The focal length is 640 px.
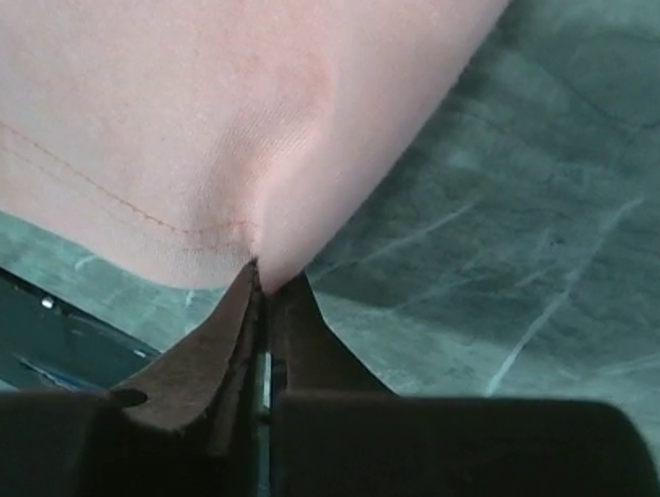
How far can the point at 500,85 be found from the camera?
9.3 cm

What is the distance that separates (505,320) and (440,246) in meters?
0.02

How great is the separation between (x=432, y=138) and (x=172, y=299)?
0.366 feet

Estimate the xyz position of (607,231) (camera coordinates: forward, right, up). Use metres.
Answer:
(0.107, 0.045, 0.003)

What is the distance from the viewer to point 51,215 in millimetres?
163

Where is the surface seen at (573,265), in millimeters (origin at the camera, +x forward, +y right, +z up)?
(115, 43, -3)

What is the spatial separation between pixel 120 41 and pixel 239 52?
24mm

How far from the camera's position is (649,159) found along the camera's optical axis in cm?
9.3

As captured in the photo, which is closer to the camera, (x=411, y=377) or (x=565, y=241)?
(x=565, y=241)

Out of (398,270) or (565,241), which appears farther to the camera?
(398,270)

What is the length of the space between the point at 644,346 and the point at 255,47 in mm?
90

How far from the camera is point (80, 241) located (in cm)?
16.7

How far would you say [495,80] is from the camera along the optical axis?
0.09 metres

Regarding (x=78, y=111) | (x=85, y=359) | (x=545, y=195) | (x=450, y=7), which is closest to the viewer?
(x=450, y=7)

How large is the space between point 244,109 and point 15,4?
49 millimetres

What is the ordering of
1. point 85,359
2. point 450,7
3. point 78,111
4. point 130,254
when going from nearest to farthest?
point 450,7 < point 78,111 < point 130,254 < point 85,359

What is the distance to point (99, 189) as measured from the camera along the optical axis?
14.5 cm

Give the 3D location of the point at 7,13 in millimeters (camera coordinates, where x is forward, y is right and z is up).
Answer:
(115, -62, 45)

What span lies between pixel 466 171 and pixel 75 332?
0.18 meters

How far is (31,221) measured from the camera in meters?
0.17

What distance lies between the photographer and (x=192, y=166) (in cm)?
12.5

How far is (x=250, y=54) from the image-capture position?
10.1cm

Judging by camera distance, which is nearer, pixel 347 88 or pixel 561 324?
pixel 347 88
